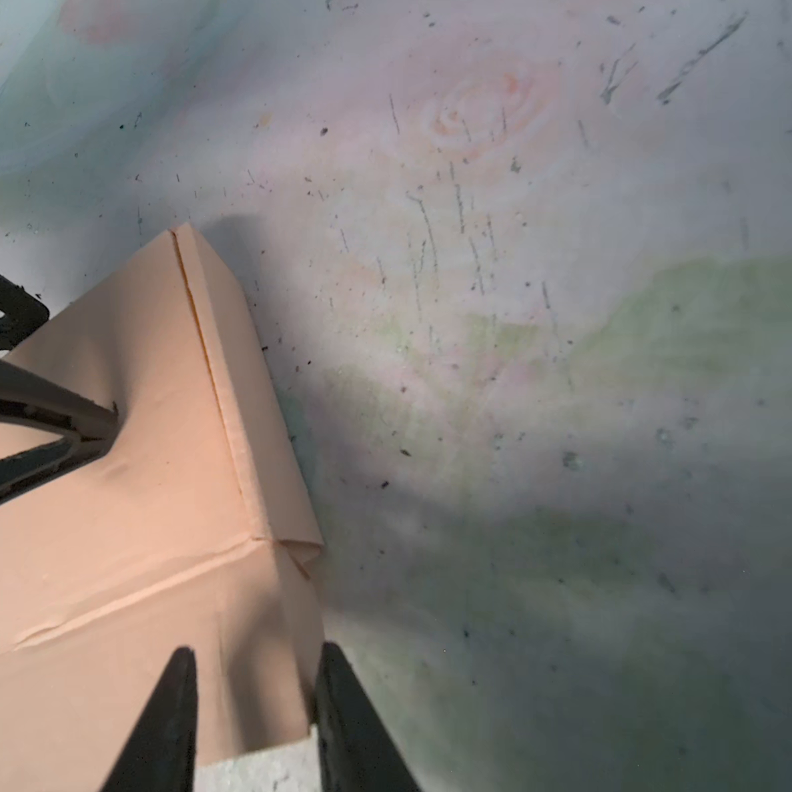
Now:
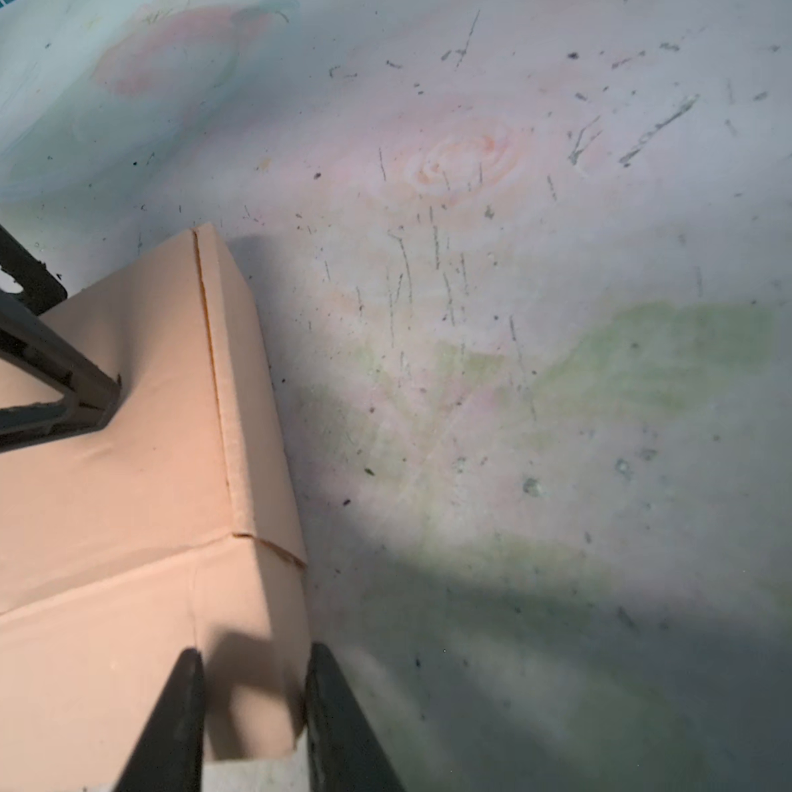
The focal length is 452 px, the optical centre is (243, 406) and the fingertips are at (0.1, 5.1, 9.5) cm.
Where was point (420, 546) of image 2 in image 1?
[461, 524]
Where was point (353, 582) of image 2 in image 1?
[397, 561]
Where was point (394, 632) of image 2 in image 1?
[441, 606]
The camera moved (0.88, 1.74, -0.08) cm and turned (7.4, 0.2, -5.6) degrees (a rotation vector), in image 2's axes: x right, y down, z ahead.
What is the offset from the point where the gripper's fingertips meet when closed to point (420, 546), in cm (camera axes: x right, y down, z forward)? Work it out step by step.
In image 1: (461, 524)
Lens distortion: small
With the camera's turn undone = (461, 524) rotated by (-7.4, -0.2, 5.6) degrees = (453, 611)
Shift in y = 611 − 546 = 65 px
Pixels from centre = 611 − 406 = 205 px
Depth = (focal length × move down − pixels from centre × move ahead) / shift = (452 × 1.74 − 205 × (-0.08)) / 65 = (786.48 − (-16.4)) / 65 = 802.88 / 65 = 12.4 cm
Right of the camera ≈ 4.8 cm
Down from the camera ≈ 3.5 cm
From the fingertips = (right, down, depth) − fingertips = (4.8, 3.5, 12.4) − (0.1, 5.1, 9.5) = (4.7, -1.6, 2.9) cm
Would the fingertips close on that exact spot? no
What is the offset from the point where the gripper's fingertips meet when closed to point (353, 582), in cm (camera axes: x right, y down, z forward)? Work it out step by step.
In image 1: (397, 561)
Lens distortion: small
With the camera's turn undone = (397, 561) rotated by (-7.4, -0.2, 5.6) degrees = (384, 645)
Shift in y = 645 − 582 = 63 px
Pixels from centre = 645 − 406 = 239 px
Depth = (focal length × move down − pixels from centre × move ahead) / shift = (452 × 1.74 − 239 × (-0.08)) / 63 = (786.48 − (-19.12)) / 63 = 805.6 / 63 = 12.8 cm
Right of the camera ≈ 3.1 cm
Down from the camera ≈ 4.6 cm
From the fingertips = (right, down, depth) − fingertips = (3.1, 4.6, 12.8) − (0.1, 5.1, 9.5) = (3.0, -0.5, 3.3) cm
Would the fingertips close on that exact spot? no
